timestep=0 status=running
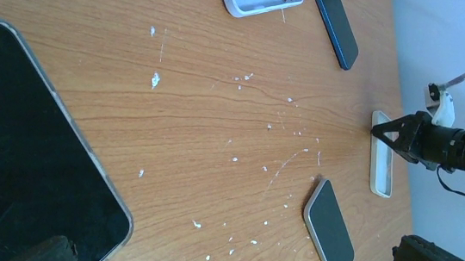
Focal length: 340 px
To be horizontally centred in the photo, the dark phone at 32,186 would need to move right.
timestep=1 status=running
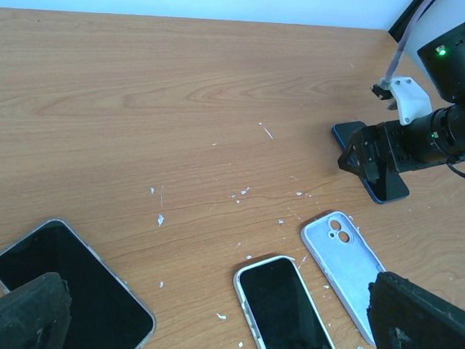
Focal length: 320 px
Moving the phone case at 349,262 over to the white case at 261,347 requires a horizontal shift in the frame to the left.
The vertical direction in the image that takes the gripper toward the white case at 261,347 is down.
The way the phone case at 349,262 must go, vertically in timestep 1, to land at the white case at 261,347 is down.
